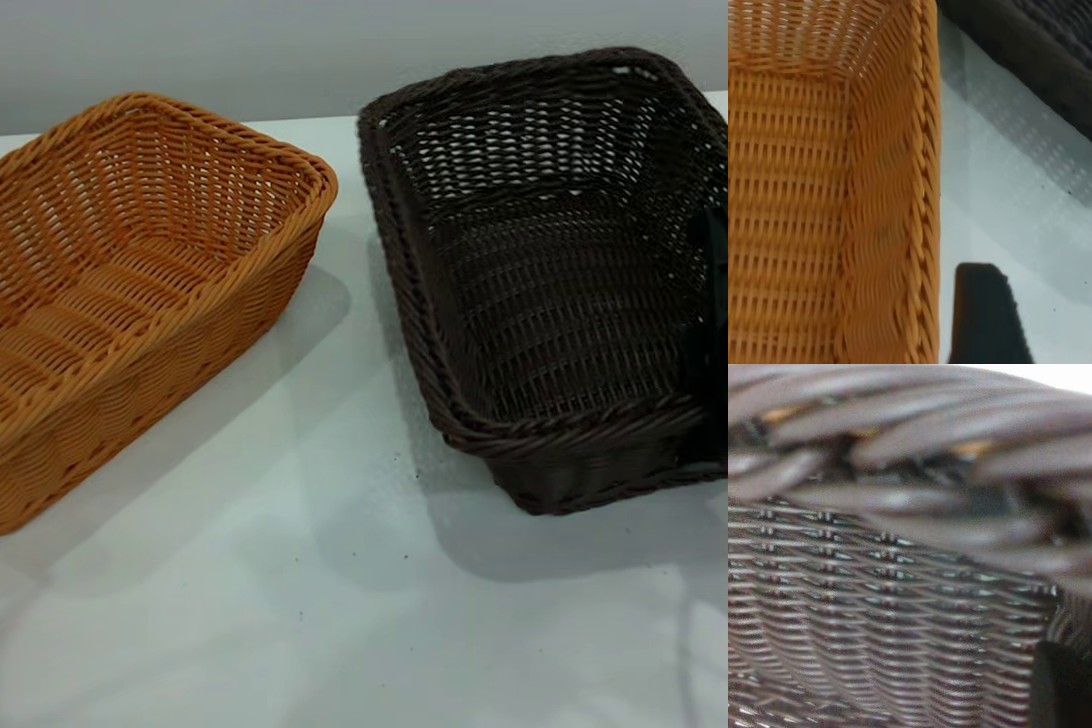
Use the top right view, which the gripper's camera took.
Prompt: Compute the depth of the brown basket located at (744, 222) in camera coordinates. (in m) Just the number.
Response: 0.399

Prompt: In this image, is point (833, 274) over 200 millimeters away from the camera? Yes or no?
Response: yes

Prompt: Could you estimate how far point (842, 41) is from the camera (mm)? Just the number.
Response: 436

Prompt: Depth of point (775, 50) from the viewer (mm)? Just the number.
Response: 440

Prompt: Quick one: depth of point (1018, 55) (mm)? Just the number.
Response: 471

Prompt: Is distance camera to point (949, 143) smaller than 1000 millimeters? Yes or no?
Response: yes

